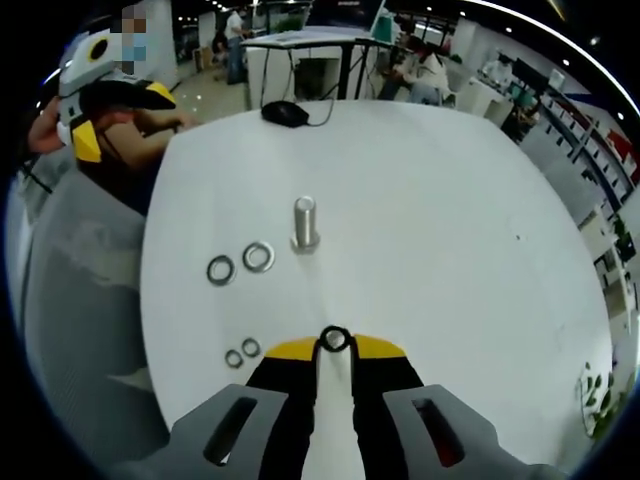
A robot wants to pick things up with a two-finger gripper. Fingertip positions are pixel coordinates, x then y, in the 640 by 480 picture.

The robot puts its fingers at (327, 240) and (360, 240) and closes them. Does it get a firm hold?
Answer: No

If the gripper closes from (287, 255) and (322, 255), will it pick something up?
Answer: No

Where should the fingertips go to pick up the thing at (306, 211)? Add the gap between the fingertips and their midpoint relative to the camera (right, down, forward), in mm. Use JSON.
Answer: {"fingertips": [[285, 221], [326, 228]], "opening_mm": 41, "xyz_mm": [-21, -19, 204]}

